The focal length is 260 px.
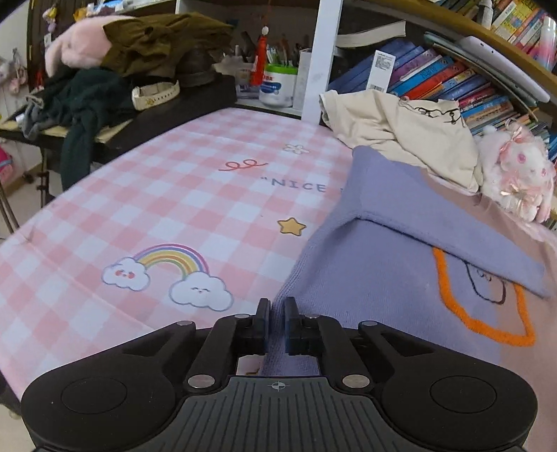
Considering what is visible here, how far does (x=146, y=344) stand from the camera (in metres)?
0.073

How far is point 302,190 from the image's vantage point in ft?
0.961

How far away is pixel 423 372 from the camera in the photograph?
2.20 inches

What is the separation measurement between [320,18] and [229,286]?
1.587 ft

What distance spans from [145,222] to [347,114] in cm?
37.9

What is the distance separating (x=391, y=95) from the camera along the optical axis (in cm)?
41.9

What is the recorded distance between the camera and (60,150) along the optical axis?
347 mm

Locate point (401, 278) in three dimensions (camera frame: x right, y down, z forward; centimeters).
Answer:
(9.8, 4.1, 19.2)

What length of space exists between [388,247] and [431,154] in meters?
0.297

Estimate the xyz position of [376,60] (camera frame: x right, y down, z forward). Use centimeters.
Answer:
(18.4, -31.6, 40.4)

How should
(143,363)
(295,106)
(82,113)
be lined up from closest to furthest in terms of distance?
(143,363), (82,113), (295,106)

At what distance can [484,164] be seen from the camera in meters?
0.381

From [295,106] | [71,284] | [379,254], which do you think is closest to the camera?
[71,284]

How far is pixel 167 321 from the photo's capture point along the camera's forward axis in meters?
0.150

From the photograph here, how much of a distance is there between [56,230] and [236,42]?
68.3 cm

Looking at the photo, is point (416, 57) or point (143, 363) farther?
point (416, 57)

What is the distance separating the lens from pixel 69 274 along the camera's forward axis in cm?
16.0

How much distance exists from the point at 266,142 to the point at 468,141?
38.8 cm

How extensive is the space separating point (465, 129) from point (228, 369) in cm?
57.4

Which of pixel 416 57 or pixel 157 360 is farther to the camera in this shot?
pixel 416 57

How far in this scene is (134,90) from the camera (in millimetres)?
386

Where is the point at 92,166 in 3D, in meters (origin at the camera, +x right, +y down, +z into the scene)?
(-0.299, -0.101, 0.342)

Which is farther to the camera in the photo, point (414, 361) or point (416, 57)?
point (416, 57)
